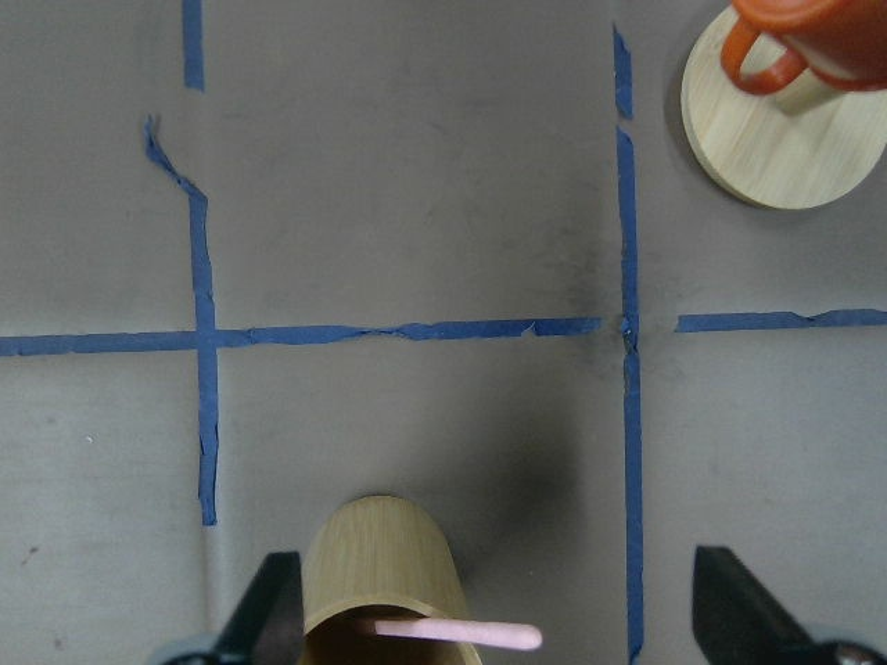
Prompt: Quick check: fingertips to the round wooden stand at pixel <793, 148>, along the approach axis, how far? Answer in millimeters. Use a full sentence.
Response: Measured along the approach axis, the fingertips are short of the round wooden stand at pixel <793, 148> by 215 mm.

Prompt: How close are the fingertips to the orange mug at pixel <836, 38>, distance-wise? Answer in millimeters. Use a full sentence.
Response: The Euclidean distance from the gripper fingertips to the orange mug at pixel <836, 38> is 220 mm.

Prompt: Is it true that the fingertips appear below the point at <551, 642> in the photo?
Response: No.

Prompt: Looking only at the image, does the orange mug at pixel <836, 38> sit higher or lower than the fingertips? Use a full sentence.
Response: The orange mug at pixel <836, 38> is higher in the image.

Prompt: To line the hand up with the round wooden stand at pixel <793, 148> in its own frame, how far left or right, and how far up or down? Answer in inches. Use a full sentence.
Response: It's 7.2 in right and 5.6 in up in the gripper's frame.

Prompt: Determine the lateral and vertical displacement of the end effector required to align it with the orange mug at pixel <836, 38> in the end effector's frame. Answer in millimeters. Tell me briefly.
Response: Move 129 mm right and 158 mm up.

